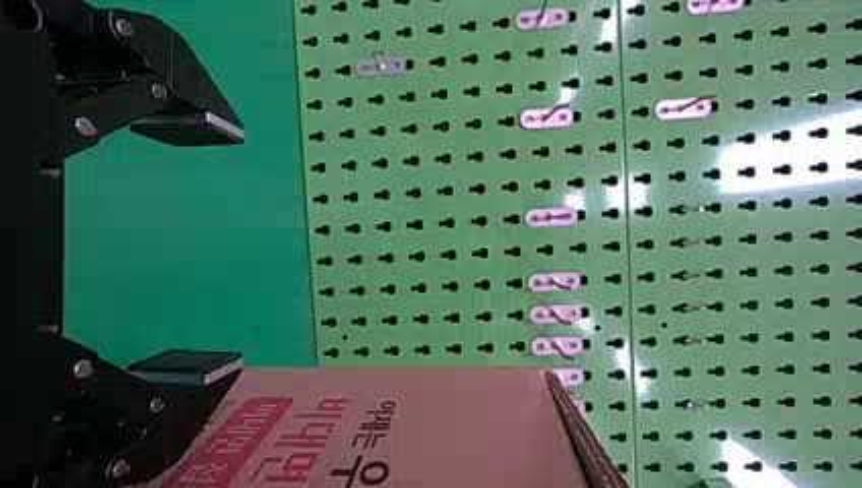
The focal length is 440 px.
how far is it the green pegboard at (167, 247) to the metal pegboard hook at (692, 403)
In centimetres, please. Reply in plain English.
88.7 cm
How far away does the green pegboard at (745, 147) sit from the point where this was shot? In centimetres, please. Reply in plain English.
Maybe 64.1 cm.
